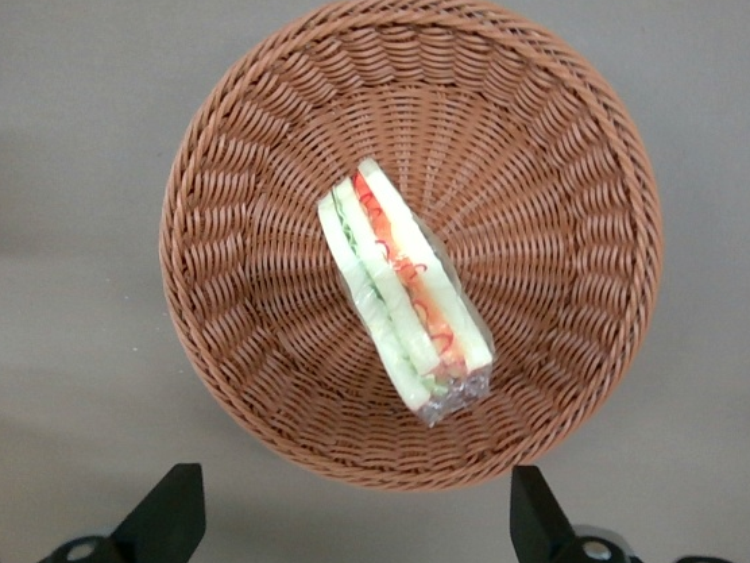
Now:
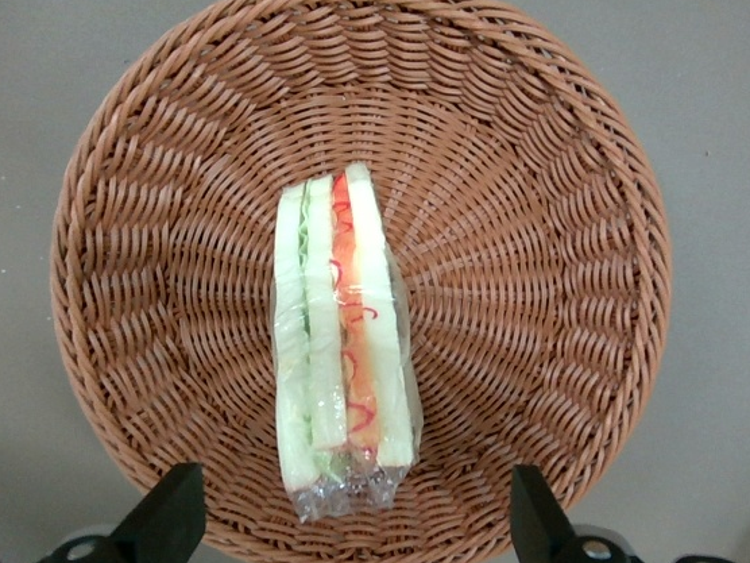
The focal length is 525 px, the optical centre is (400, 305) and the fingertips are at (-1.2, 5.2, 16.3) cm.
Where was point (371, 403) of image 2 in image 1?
[447, 329]
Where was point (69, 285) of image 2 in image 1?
[194, 336]
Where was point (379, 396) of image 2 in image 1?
[451, 321]
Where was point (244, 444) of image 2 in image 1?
[363, 409]
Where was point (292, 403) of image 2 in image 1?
[391, 351]
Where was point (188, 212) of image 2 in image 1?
[251, 249]
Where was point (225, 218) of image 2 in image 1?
[281, 242]
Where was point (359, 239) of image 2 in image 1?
[390, 217]
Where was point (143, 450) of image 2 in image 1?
[292, 437]
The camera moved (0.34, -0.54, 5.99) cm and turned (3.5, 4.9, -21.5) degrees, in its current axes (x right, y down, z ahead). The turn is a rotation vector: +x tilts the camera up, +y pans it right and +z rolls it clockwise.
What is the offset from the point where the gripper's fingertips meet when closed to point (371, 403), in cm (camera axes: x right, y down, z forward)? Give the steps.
In image 1: (447, 329)
Lens distortion: small
With the camera's turn undone = (447, 329) rotated by (-3.5, -4.9, 21.5) degrees = (385, 368)
Disparity in y = 368 - 403 = -35 px
Pixels from centre = 368 - 305 = 63 px
Depth = (focal length · move down - pixels from centre · move ahead) / disparity = (525 · (-0.54) - 63 · 5.99) / (-35) = (-283.5 - 377.37) / (-35) = -660.87 / (-35) = 18.9 cm
Right of the camera = (x - centre x) · depth / focal length = (371 - 400) · 18.9 / 525 = -1.0 cm
Down from the camera = (y - centre y) · depth / focal length = (403 - 305) · 18.9 / 525 = 3.5 cm
From the fingertips = (right, down, depth) - fingertips = (-1.0, 3.5, 18.9) - (-1.2, 5.2, 16.3) = (0.2, -1.7, 2.6) cm
Between the fingers? no
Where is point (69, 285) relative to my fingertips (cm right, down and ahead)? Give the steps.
In image 1: (194, 336)
Lens distortion: small
With the camera's turn undone = (194, 336) rotated by (-3.5, -4.9, 21.5) degrees = (138, 280)
Disparity in x = 138 - 69 = 69 px
Pixels from centre = 138 - 400 = -262 px
Depth = (focal length · move right - pixels from centre · move ahead) / disparity = (525 · 0.34 - (-262) · 5.99) / 69 = (178.5 - (-1569.38)) / 69 = 1747.88 / 69 = 25.3 cm
Right of the camera ≈ -16.1 cm
Down from the camera ≈ -1.0 cm
From the fingertips = (right, down, depth) - fingertips = (-16.1, -1.0, 25.3) - (-1.2, 5.2, 16.3) = (-14.9, -6.2, 9.0) cm
Between the fingers? no
